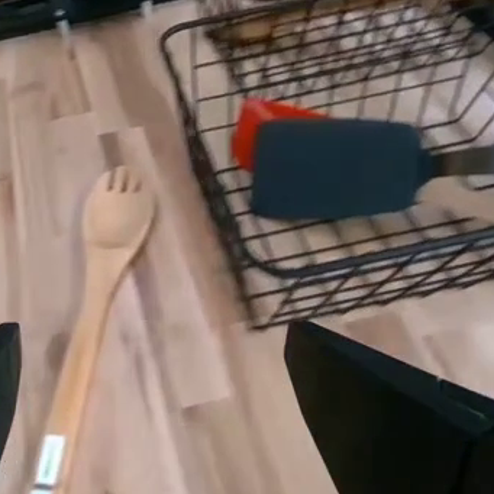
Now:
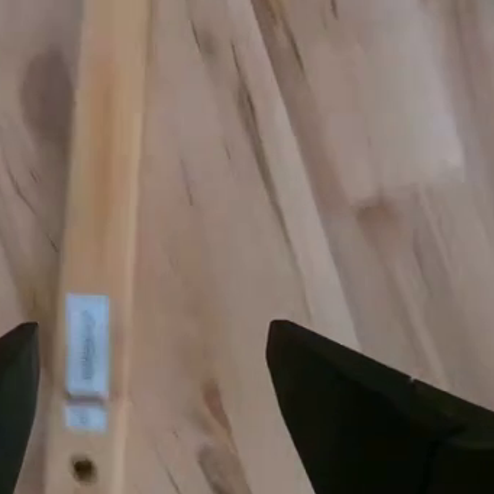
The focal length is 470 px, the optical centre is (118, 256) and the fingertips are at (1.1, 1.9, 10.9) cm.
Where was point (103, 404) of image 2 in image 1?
[51, 489]
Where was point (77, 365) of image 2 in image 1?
[42, 469]
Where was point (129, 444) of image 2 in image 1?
out of view
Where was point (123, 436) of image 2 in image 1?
out of view
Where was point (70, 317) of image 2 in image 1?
[45, 445]
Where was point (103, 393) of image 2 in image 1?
[52, 483]
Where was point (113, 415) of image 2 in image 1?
out of view
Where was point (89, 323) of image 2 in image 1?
[53, 448]
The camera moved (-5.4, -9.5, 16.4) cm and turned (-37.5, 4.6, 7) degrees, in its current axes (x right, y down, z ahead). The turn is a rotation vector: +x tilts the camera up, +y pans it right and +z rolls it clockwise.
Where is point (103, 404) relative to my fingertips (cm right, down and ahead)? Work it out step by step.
In image 1: (51, 489)
Lens distortion: small
With the camera's turn undone = (51, 489) rotated by (37.5, -4.6, -7) degrees = (27, 173)
Disparity in y = 173 - 404 = -231 px
Pixels from centre = 173 - 256 = -83 px
Depth = (focal length * move down - pixels from centre * move ahead) / disparity = (470 * (-9.5) - (-83) * 16.4) / (-231) = (-4465 - (-1361.2)) / (-231) = -3103.8 / (-231) = 13.4 cm
Right of the camera = (x - centre x) * depth / focal length = (103 - 118) * 13.4 / 470 = -0.4 cm
Down from the camera = (y - centre y) * depth / focal length = (404 - 256) * 13.4 / 470 = 4.2 cm
From the fingertips = (right, down, depth) - fingertips = (-0.4, 4.2, 13.4) - (1.1, 1.9, 10.9) = (-1.5, 2.3, 2.5) cm
Is that point where the fingertips would close? no
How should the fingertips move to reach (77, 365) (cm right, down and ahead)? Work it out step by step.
In image 1: (42, 469)
Lens distortion: small
With the camera's turn undone = (42, 469) rotated by (37.5, -4.6, -7) degrees = (15, 157)
Disparity in y = 157 - 365 = -208 px
Pixels from centre = 157 - 256 = -99 px
Depth = (focal length * move down - pixels from centre * move ahead) / disparity = (470 * (-9.5) - (-99) * 16.4) / (-208) = (-4465 - (-1623.6)) / (-208) = -2841.4 / (-208) = 13.7 cm
Right of the camera = (x - centre x) * depth / focal length = (77 - 118) * 13.7 / 470 = -1.2 cm
Down from the camera = (y - centre y) * depth / focal length = (365 - 256) * 13.7 / 470 = 3.2 cm
From the fingertips = (right, down, depth) - fingertips = (-1.2, 3.2, 13.7) - (1.1, 1.9, 10.9) = (-2.3, 1.3, 2.8) cm
Is that point where the fingertips would close? no
